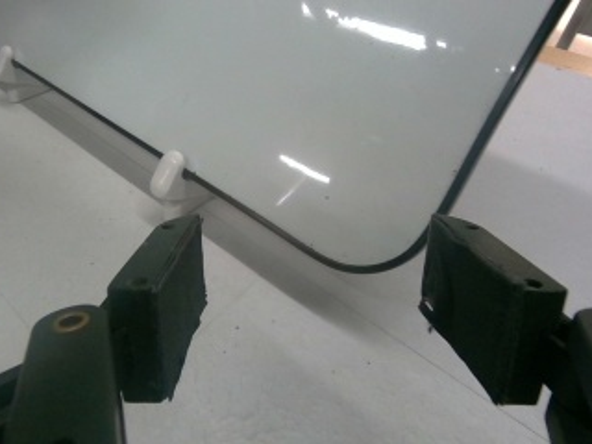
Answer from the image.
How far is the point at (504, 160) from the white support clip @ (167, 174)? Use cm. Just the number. 19.5
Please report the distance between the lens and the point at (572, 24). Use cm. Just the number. 128.8
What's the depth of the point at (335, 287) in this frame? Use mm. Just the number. 179
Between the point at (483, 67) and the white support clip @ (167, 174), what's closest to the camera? point at (483, 67)
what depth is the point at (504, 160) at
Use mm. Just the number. 246
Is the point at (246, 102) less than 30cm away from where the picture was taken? Yep.
